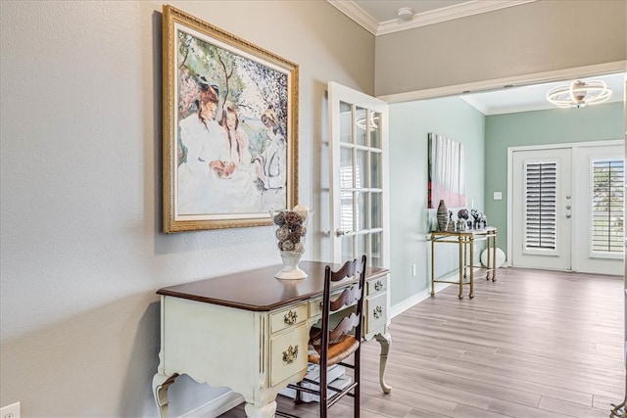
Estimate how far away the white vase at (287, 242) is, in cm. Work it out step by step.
Opposite edges: (297, 204), (297, 280)
Physical size: about 37.0 cm
Apparent size = 280 - 204 = 76 px
Focal length: about 430 px
Depth = focal length * physical size / apparent size = 430 * 37.0 / 76 = 209.3 cm
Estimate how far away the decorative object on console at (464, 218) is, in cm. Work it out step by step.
Opposite edges: (463, 208), (463, 231)
Physical size: about 29.2 cm
Apparent size = 231 - 208 = 23 px
Depth = focal length * physical size / apparent size = 430 * 29.2 / 23 = 545.9 cm
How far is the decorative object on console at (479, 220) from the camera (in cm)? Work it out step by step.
Opposite edges: (476, 209), (476, 229)
Physical size: about 27.6 cm
Apparent size = 229 - 209 = 20 px
Depth = focal length * physical size / apparent size = 430 * 27.6 / 20 = 593.4 cm
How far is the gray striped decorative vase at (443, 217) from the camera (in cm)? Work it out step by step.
Opposite edges: (441, 199), (443, 231)
Physical size: about 39.0 cm
Apparent size = sqrt((443 - 441)^2 + (231 - 199)^2) = 32 px
Depth = focal length * physical size / apparent size = 430 * 39.0 / 32 = 524.1 cm
